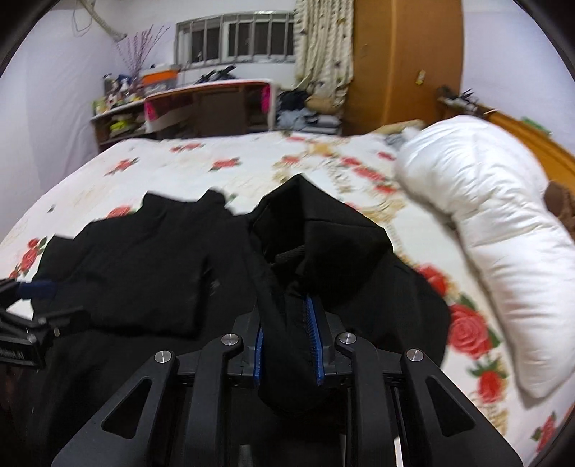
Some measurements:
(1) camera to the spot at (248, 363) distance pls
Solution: Roughly 0.065 metres.
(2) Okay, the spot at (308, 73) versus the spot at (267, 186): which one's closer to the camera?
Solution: The spot at (267, 186).
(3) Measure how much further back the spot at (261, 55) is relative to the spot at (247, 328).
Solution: Roughly 1.292 metres.
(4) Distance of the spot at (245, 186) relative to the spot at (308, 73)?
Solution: Roughly 1.452 metres.
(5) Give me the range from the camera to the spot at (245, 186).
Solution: Roughly 0.581 metres.
